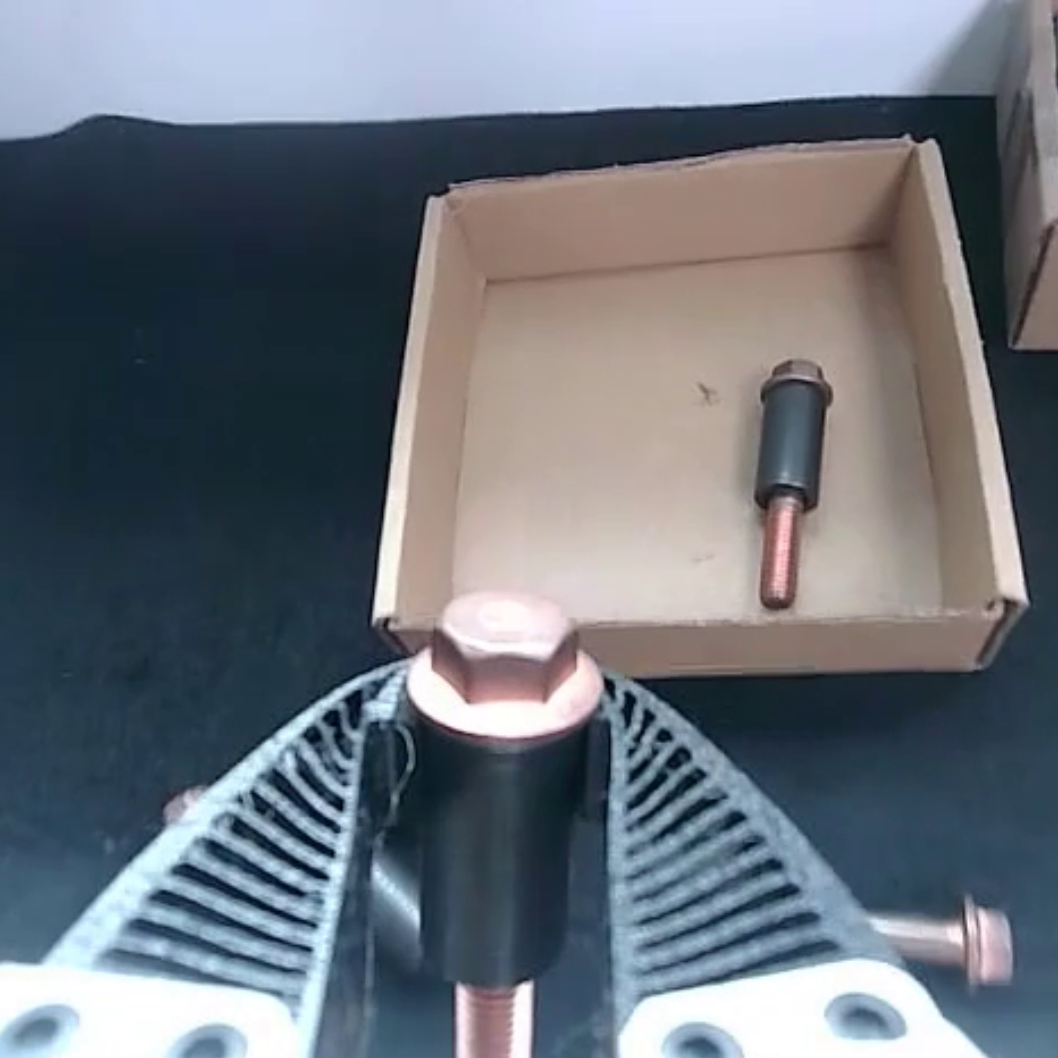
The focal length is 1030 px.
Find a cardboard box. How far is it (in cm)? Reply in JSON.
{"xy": [602, 318], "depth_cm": 35.2}
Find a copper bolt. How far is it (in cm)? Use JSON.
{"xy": [975, 941], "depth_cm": 22.9}
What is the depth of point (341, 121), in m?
0.43
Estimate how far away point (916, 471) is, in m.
0.30
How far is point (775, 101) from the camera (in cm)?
38.3
